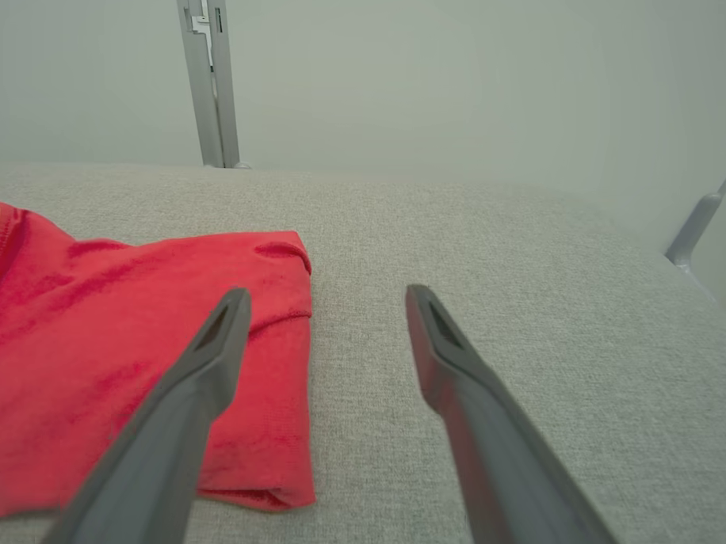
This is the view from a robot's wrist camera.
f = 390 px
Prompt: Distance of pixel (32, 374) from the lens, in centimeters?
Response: 15.0 centimeters.

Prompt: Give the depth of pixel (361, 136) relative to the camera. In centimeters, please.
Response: 73.0 centimeters.

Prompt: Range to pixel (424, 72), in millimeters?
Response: 671 millimeters.

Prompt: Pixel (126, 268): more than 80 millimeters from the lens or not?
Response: Yes.

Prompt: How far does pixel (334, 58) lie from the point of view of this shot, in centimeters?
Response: 65.0 centimeters.

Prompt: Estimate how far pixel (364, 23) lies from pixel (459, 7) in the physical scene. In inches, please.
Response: 5.7 inches.

